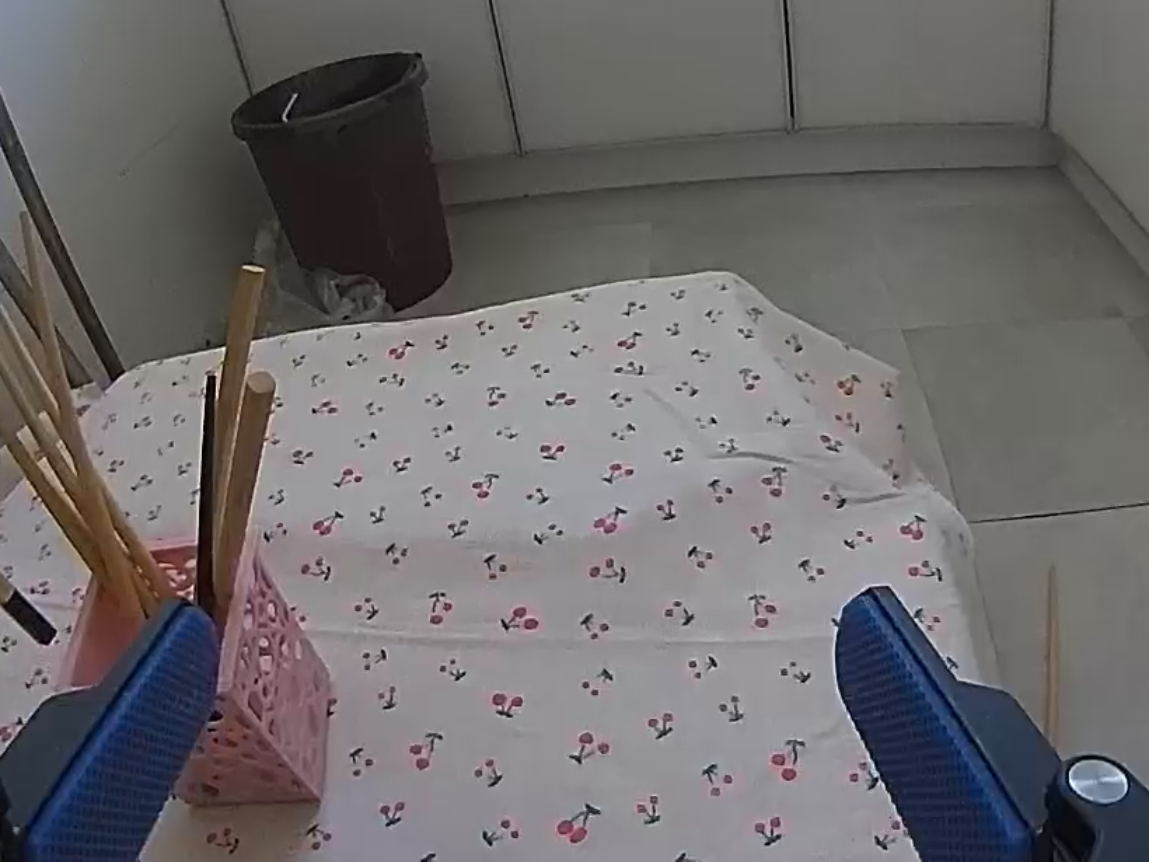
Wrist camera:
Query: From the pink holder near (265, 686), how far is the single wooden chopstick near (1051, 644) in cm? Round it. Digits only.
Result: 60
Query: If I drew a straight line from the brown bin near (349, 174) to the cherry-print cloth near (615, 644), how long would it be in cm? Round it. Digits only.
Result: 78
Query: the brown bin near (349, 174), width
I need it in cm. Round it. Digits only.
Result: 22
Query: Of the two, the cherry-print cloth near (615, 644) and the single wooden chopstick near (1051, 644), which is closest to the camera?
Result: cherry-print cloth
